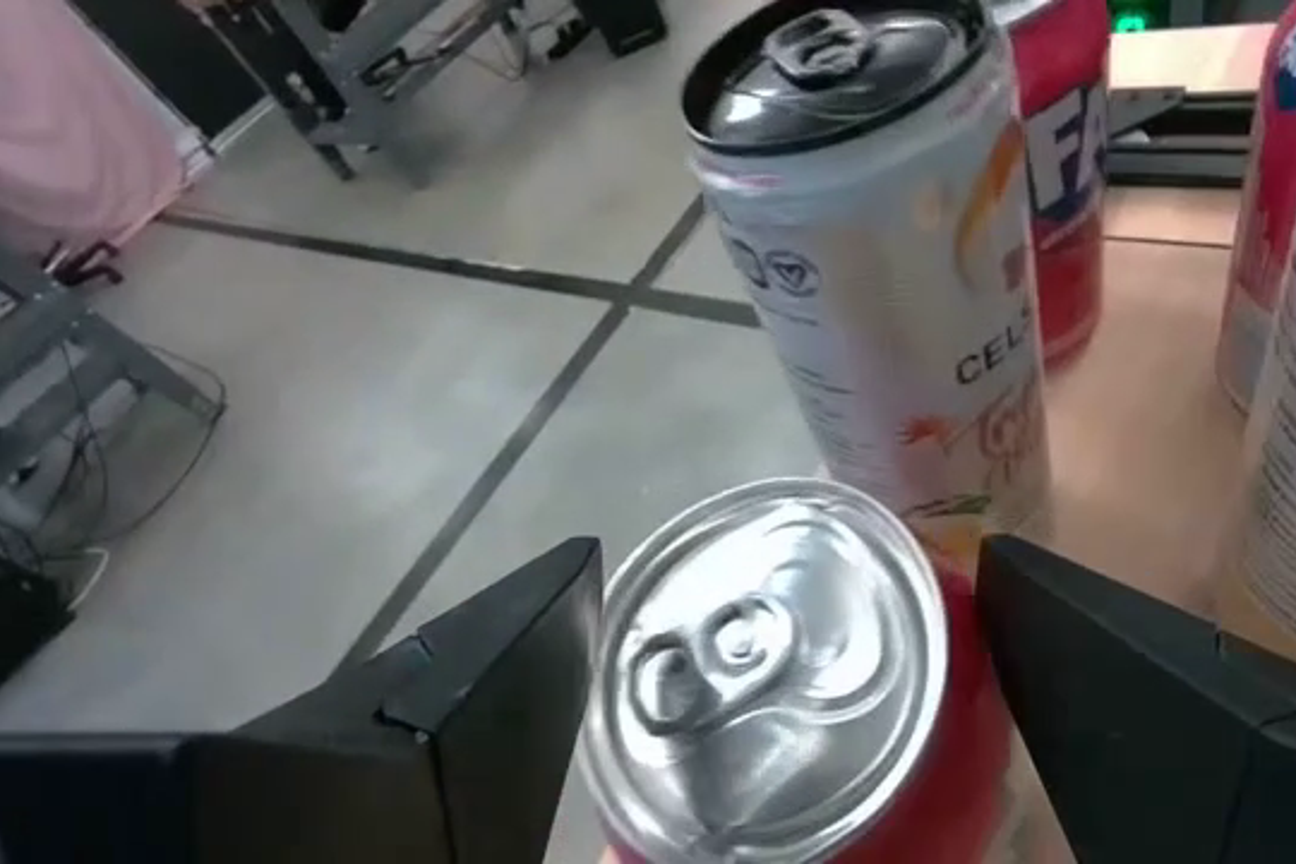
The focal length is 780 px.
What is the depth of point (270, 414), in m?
2.44
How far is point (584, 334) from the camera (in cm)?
211.3
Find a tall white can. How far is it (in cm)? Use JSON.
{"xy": [879, 265], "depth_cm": 12.7}
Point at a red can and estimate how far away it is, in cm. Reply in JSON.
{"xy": [771, 661], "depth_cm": 9.8}
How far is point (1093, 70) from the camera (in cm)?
18.6
